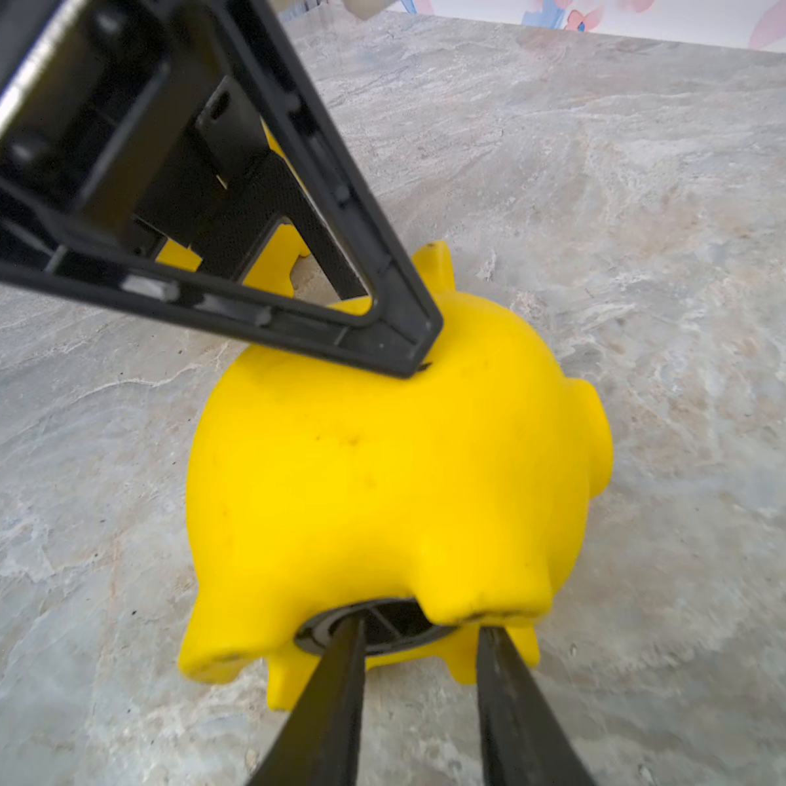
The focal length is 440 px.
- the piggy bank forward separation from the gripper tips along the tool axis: 7 mm.
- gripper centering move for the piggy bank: Left: 8 mm / up: 31 mm.
